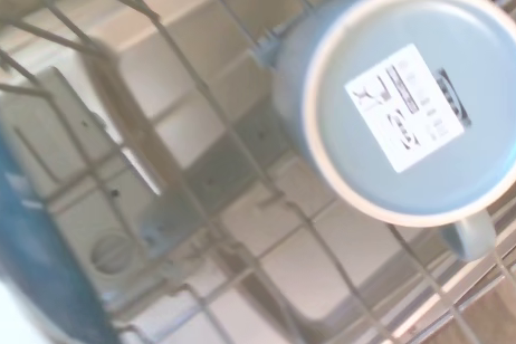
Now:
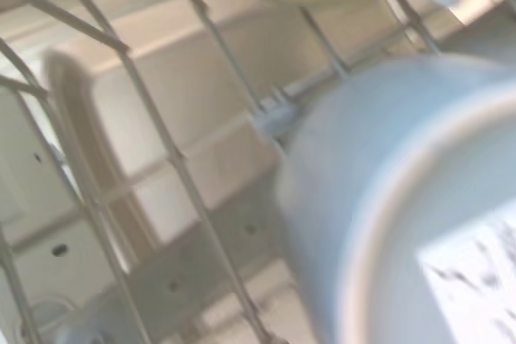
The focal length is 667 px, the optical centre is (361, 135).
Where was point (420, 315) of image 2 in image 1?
[350, 116]
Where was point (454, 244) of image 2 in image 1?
[363, 77]
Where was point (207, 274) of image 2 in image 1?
[236, 170]
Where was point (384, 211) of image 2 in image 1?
[323, 62]
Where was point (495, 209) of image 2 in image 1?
[383, 57]
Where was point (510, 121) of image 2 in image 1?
[383, 8]
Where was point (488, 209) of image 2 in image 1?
[379, 57]
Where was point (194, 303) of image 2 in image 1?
[230, 192]
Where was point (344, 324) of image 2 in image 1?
[309, 121]
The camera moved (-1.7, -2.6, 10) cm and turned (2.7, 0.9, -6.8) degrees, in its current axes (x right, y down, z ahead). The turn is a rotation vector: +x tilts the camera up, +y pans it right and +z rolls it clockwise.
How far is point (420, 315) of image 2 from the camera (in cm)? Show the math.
Match in image 1: (350, 116)
Lens distortion: small
Without the rotation = (350, 116) rotated by (-2.7, -0.9, 6.8) degrees = (340, 146)
Disparity in y = 146 - 315 = -169 px
Pixels from centre = 146 - 135 = 11 px
Depth = (focal length × move down - pixels from centre × move ahead) / disparity = (667 × (-2.6) - 11 × 10) / (-169) = (-1734.2 - 110) / (-169) = -1844.2 / (-169) = 10.9 cm
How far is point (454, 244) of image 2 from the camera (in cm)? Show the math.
Match in image 1: (363, 77)
Lens distortion: small
Without the rotation = (363, 77) rotated by (-2.7, -0.9, 6.8) degrees = (358, 109)
Disparity in y = 109 - 244 = -135 px
Pixels from centre = 109 - 135 = -26 px
Depth = (focal length × move down - pixels from centre × move ahead) / disparity = (667 × (-2.6) - (-26) × 10) / (-135) = (-1734.2 - (-260)) / (-135) = -1474.2 / (-135) = 10.9 cm
